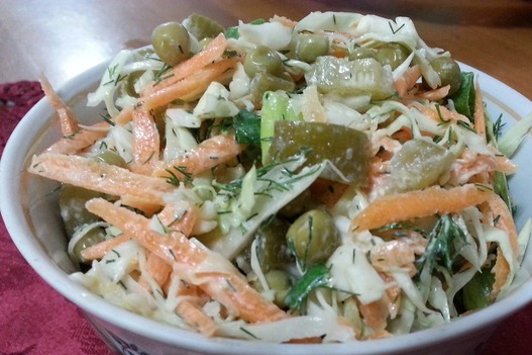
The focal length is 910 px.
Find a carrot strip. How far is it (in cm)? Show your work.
Pixel: (193, 263)
Endpoints: (90, 200), (282, 318)
Size in the image = sqrt((282 - 90)^2 + (318 - 200)^2) = 225 px
Real size ≈ 4.9 cm
Distance from the camera = focal length * real size / size in the image = 910 * 4.9 / 225 = 19.8 cm
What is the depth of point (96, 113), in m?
0.256
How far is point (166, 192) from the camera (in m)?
0.210
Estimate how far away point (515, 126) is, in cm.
25.1
